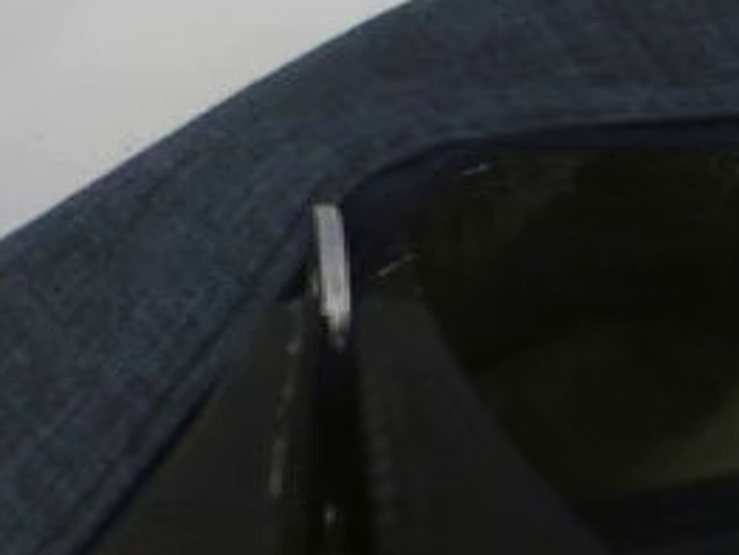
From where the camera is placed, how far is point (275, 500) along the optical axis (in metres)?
0.087

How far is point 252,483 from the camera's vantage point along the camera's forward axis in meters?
0.089

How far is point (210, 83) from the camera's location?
1.484 ft

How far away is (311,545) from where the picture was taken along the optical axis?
8.9cm

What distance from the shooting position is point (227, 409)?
0.098 m

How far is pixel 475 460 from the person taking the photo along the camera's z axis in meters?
0.092

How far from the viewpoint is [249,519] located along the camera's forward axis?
85mm

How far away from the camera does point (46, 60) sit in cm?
47.2

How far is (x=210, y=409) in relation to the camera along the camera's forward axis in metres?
0.098
